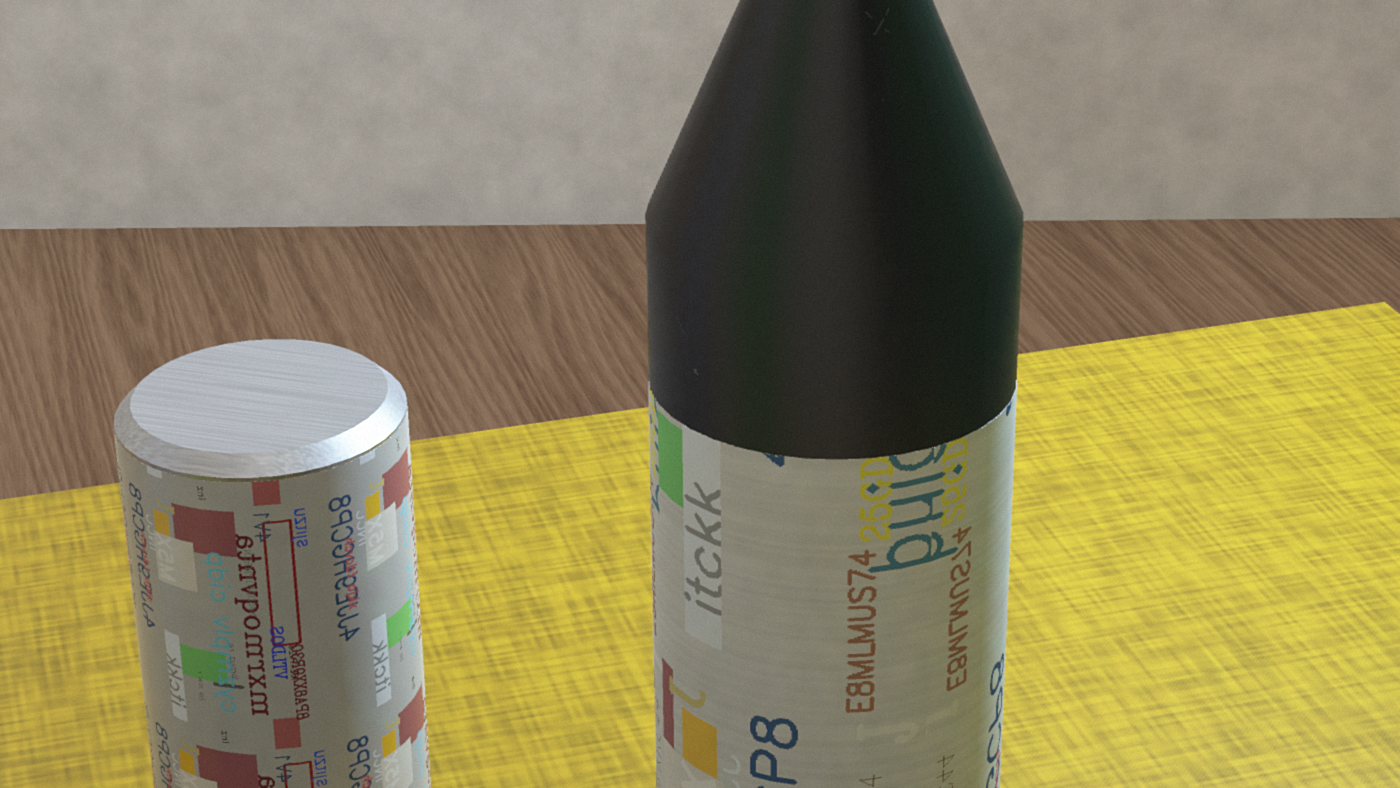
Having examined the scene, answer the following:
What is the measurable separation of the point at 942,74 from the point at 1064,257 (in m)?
2.423

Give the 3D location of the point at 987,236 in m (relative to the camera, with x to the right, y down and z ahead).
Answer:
(0.056, -0.031, 0.562)

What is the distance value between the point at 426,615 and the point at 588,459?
3.99 inches

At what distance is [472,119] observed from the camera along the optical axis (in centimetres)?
299.5

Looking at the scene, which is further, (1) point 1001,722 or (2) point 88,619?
(2) point 88,619

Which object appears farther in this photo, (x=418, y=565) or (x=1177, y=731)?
(x=418, y=565)

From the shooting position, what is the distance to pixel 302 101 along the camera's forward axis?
298.7cm

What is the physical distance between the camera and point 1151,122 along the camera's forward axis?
2.994 metres

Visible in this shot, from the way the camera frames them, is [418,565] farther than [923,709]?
Yes

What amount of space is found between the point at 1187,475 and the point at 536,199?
2.194 metres

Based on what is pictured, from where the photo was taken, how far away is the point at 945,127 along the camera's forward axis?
55.6 centimetres

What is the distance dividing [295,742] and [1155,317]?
2236 mm

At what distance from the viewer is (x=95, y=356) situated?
2.771m

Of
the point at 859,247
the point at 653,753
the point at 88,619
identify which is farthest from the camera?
the point at 88,619

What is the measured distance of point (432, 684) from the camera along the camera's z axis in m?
0.774

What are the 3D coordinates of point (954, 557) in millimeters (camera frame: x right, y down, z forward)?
(51, 33, 584)

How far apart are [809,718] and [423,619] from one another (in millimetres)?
234

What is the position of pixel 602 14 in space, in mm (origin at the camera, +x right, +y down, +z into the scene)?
(-99, -385, 2944)

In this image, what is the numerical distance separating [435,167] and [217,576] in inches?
94.48

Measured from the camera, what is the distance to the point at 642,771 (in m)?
0.736

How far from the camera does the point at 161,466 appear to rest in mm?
634

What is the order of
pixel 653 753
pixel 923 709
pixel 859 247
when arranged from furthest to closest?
pixel 653 753 > pixel 923 709 > pixel 859 247

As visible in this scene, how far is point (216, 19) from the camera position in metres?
2.948
